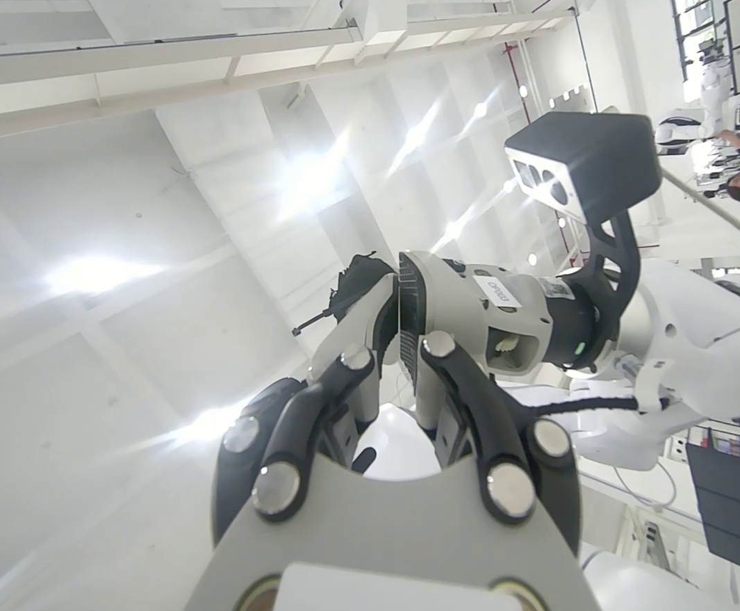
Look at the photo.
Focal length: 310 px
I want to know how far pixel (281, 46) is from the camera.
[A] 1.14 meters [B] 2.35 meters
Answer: [B] 2.35 meters
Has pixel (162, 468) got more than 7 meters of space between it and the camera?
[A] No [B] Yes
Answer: [A] No
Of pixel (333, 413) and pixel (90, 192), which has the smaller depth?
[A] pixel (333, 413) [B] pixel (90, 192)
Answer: [A] pixel (333, 413)
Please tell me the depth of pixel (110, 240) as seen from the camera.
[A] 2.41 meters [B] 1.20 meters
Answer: [A] 2.41 meters
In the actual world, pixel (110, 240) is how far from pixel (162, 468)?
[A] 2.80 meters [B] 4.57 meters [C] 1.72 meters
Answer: [C] 1.72 meters
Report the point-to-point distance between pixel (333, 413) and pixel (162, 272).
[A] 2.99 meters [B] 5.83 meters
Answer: [A] 2.99 meters
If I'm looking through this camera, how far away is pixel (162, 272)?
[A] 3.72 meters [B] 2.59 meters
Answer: [B] 2.59 meters
